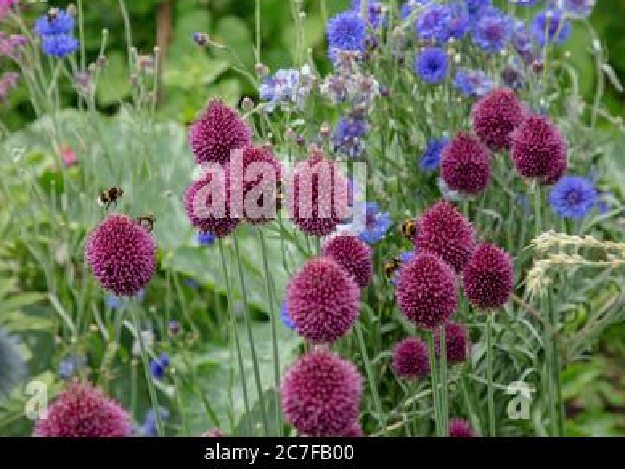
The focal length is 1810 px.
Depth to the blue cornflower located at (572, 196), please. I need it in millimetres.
roughly 1039 mm

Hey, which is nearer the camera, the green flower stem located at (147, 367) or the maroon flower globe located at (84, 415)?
the maroon flower globe

